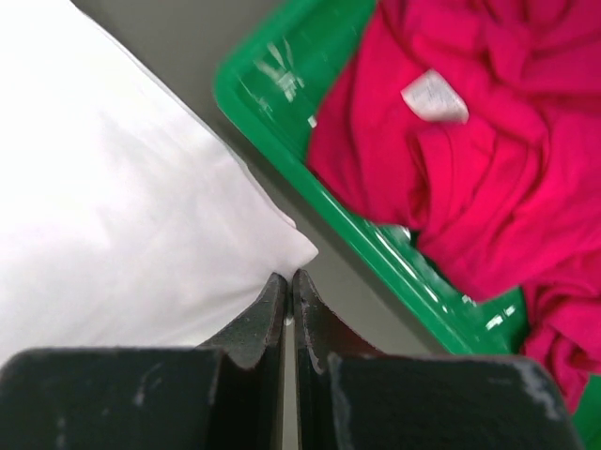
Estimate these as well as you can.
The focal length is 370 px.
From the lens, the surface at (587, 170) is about 231mm away.
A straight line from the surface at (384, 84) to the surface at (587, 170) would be 140mm long.
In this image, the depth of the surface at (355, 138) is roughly 232mm.
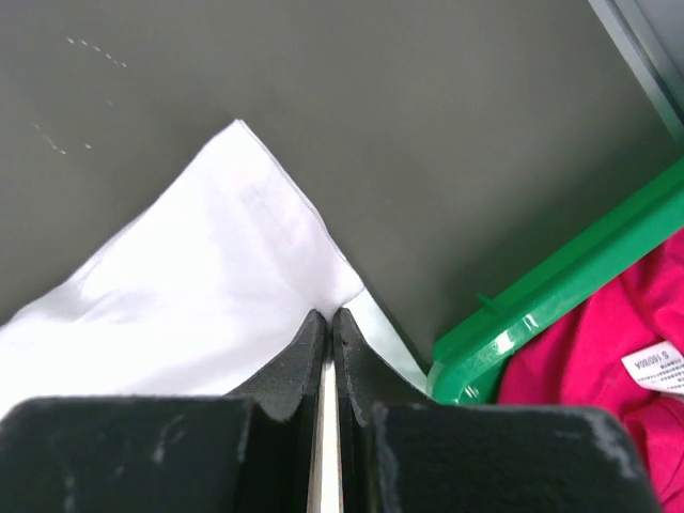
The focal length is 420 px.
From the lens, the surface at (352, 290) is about 212mm away.
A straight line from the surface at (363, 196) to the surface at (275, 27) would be 91mm long.
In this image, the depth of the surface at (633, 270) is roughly 203mm.
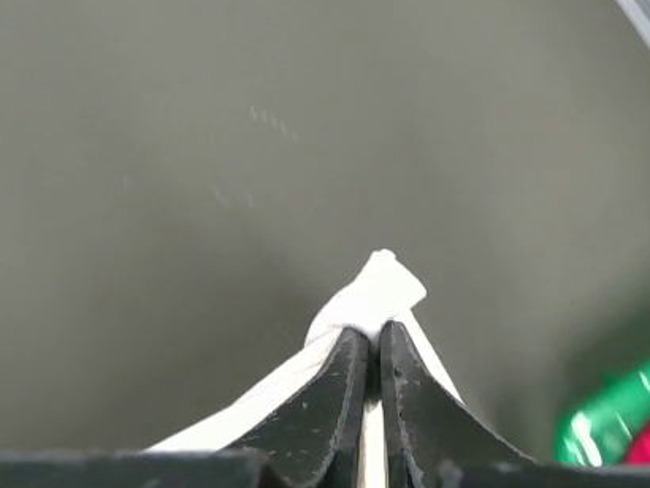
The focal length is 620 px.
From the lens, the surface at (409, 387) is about 100mm away.
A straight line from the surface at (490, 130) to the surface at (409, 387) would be 267mm long.
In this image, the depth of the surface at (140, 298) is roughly 335mm.
